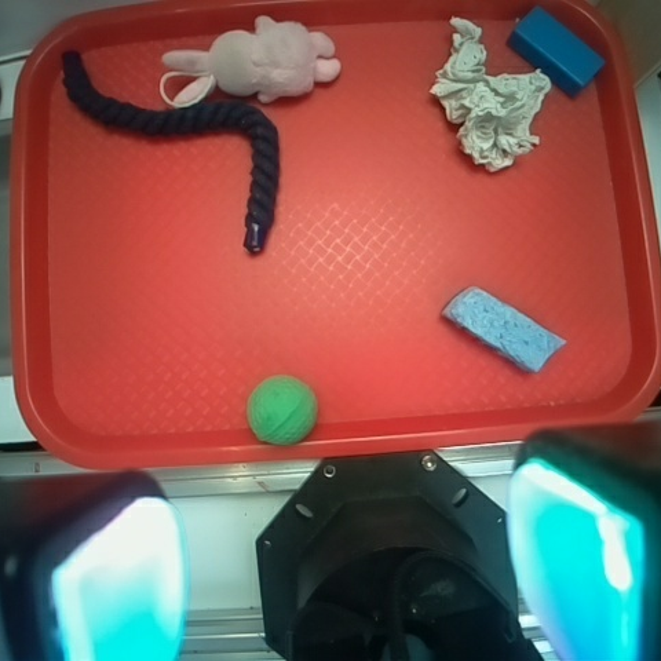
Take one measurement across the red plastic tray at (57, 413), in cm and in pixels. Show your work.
Actual span ≈ 41.0 cm
Opposite edges: (10, 242), (652, 206)
Apparent span = √((652 − 10)² + (242 − 206)²) = 643 px
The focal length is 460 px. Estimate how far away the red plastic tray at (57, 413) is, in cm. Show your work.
Depth = focal length × actual span ÷ apparent span = 460 × 41.0 ÷ 643 = 29.3 cm
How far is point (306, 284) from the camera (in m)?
0.29
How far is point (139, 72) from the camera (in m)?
0.29
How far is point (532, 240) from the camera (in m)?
0.30
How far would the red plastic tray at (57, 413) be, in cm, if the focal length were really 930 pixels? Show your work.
Depth = focal length × actual span ÷ apparent span = 930 × 41.0 ÷ 643 = 59.3 cm
